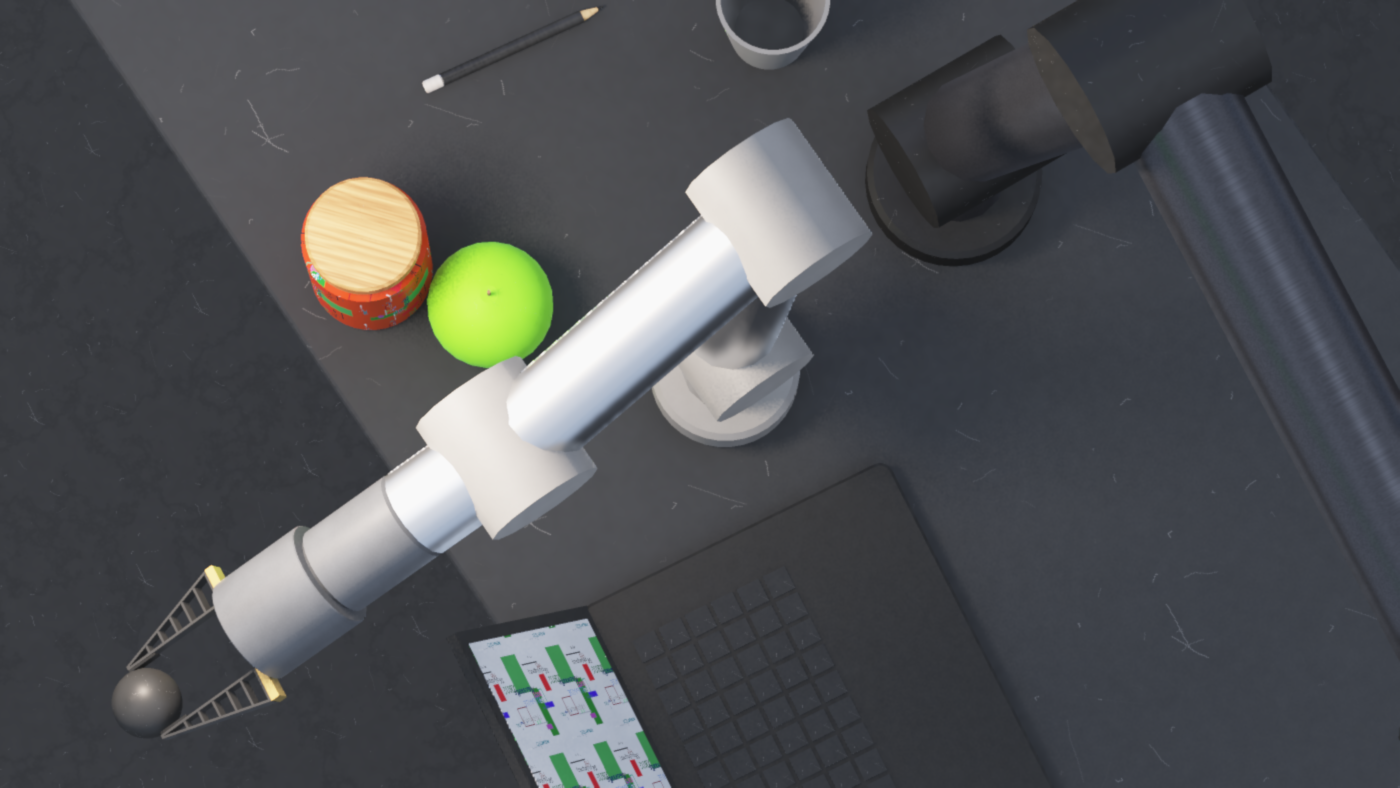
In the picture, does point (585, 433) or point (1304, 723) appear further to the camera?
point (1304, 723)

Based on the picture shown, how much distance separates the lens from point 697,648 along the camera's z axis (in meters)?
3.509

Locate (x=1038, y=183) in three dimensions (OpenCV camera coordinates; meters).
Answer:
(0.223, -0.138, 3.541)

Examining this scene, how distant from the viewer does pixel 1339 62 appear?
14.808ft

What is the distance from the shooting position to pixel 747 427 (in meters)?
3.510

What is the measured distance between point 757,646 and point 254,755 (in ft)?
3.250

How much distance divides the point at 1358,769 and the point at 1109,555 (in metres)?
0.214

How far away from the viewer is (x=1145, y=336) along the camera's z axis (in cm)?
356.0

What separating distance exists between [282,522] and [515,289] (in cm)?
99.4

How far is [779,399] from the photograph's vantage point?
3513 mm

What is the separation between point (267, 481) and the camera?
4.442 meters

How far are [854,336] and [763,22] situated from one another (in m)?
0.220

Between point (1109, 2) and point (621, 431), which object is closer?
point (1109, 2)

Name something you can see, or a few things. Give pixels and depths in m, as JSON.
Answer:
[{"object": "ball", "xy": [146, 702], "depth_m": 3.241}, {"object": "pen", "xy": [508, 49], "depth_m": 3.576}]

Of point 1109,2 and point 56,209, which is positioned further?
point 56,209

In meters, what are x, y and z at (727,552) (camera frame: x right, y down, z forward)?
(0.018, 0.104, 3.520)

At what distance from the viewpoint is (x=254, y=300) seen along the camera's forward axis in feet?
14.654

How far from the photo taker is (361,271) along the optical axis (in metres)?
3.426
